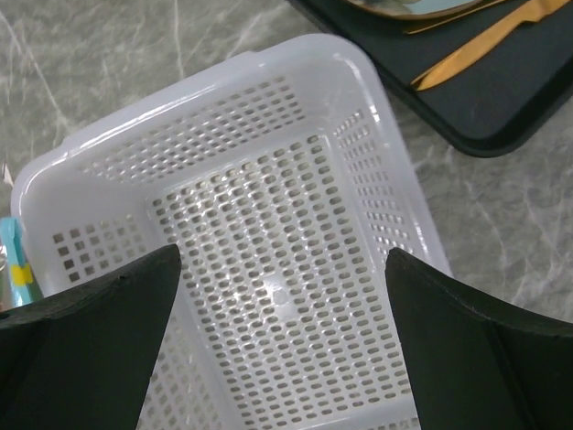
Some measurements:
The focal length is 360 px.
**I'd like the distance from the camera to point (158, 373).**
30.8 cm

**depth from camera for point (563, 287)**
30.4 cm

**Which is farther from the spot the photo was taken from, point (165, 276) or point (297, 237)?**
point (297, 237)

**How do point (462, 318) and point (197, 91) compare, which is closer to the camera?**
point (462, 318)

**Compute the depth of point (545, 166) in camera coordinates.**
29.2 cm

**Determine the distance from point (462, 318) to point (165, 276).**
10.1 cm

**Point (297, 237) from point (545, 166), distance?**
21.7 cm

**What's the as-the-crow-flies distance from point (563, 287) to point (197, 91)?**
33.6 cm

